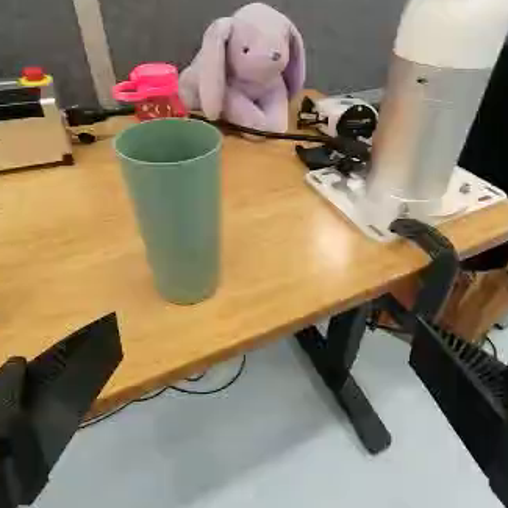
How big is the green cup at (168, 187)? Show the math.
Actual size ≈ 16.9 cm
Edges: (168, 119), (168, 299)
Size in pixels = 299 - 119 = 180 px
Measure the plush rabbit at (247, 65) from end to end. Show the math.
Actual size ≈ 19.6 cm
Edges: (200, 48), (301, 85)
Size in pixels = √((301 - 200)² + (85 - 48)²) = 108 px
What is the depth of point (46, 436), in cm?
12.2
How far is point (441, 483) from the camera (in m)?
0.844
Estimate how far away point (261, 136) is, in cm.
66.0
